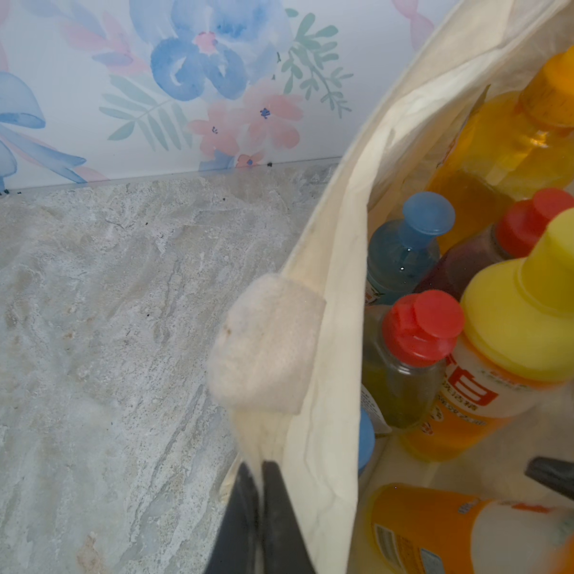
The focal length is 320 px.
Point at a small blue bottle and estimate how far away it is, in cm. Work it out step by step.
Position in the image: (402, 246)
Edges: (379, 228), (428, 271)
Size in the image = sqrt((428 - 379)**2 + (271 - 228)**2) = 65 px
Actual size ~ 4.4 cm
Distance = focal length * actual size / size in the image = 320 * 4.4 / 65 = 21.7 cm
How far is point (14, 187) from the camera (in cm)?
45.4
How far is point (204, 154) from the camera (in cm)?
44.1
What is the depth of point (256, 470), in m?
0.085
